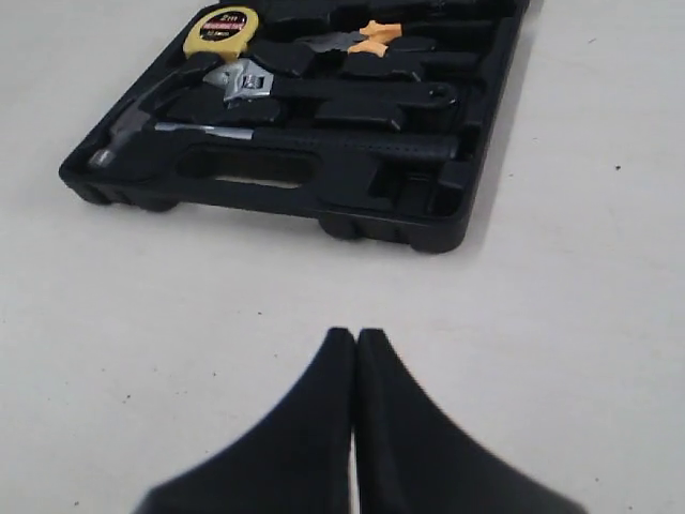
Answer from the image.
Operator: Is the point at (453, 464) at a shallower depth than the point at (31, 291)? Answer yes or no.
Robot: Yes
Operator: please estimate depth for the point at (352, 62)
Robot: About 37.3 centimetres
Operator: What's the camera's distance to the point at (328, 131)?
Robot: About 33.2 centimetres
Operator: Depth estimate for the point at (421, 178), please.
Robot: About 30.8 centimetres
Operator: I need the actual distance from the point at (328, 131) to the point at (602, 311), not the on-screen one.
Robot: About 18.5 centimetres
